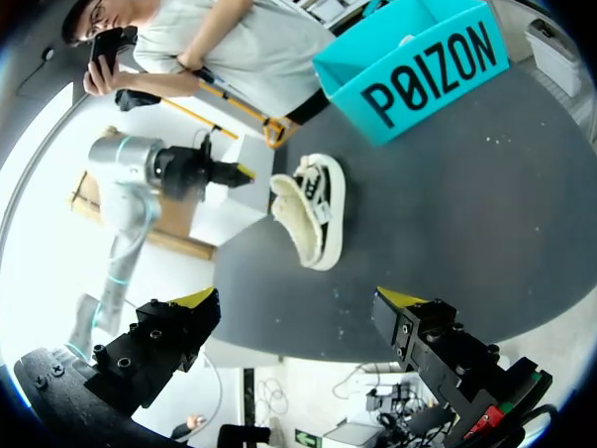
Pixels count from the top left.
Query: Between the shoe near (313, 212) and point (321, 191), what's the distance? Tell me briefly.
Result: Roughly 53 millimetres.
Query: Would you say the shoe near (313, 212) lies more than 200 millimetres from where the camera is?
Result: Yes
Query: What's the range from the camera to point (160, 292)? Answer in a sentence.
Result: Point (160, 292) sits about 1257 millimetres away.
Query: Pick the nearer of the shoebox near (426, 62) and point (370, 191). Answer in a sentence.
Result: The shoebox near (426, 62) sits closer.
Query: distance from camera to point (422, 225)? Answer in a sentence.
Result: It's 278 millimetres away.
